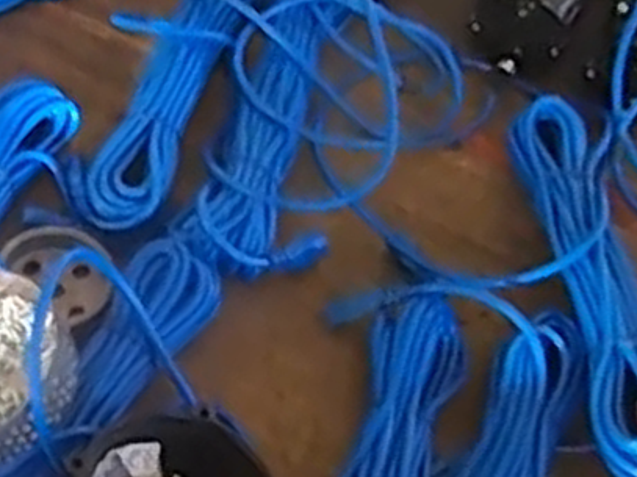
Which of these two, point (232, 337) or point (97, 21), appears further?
point (97, 21)

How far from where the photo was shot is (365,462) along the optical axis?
0.757 metres

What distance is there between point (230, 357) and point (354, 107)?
1.025 feet

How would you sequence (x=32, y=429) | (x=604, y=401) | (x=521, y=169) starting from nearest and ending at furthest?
(x=32, y=429)
(x=604, y=401)
(x=521, y=169)

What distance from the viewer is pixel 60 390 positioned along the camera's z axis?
2.274 feet

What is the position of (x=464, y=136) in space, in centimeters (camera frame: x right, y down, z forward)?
(12.7, -9.0, 99.5)

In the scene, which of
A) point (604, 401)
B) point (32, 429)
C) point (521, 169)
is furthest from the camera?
point (521, 169)

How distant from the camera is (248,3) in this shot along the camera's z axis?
99.7cm

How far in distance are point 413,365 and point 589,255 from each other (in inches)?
6.38

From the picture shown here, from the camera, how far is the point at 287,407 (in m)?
0.771

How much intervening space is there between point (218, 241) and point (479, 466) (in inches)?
9.79

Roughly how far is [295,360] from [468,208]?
24.9 centimetres

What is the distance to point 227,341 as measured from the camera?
0.803 metres

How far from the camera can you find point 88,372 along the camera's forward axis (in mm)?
747

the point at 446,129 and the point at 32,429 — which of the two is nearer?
the point at 32,429

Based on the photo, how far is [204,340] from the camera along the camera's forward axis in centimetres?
80.6

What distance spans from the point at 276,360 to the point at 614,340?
0.239 metres

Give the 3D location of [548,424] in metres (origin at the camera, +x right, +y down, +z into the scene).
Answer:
(0.159, 0.130, 0.784)

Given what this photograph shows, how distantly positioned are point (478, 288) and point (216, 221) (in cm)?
20.2

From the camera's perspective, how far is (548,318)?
842mm

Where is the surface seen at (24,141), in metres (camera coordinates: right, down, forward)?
(-0.235, -0.078, 0.857)

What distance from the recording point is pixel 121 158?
0.856 meters

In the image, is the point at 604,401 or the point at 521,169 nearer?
the point at 604,401
